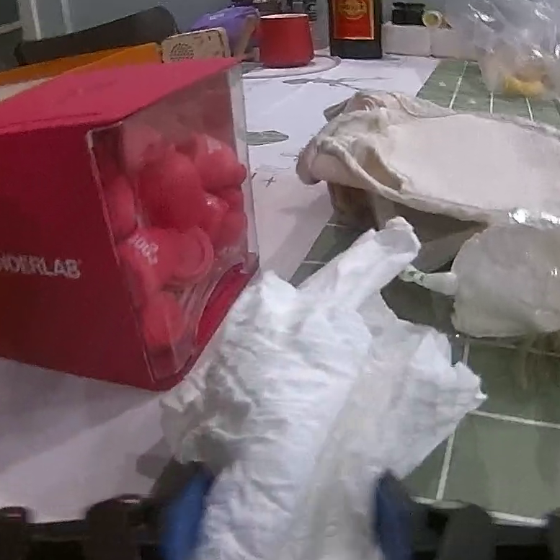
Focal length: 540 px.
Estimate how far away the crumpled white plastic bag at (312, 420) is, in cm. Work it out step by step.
True size ≈ 6.1 cm
Edge pixels: (205, 357), (406, 475)
Apparent size = √((406 − 205)² + (475 − 357)²) = 233 px
Depth = focal length × true size / apparent size = 540 × 6.1 / 233 = 14.1 cm
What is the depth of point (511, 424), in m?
0.20
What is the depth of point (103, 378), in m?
0.23
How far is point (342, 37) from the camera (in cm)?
84.0
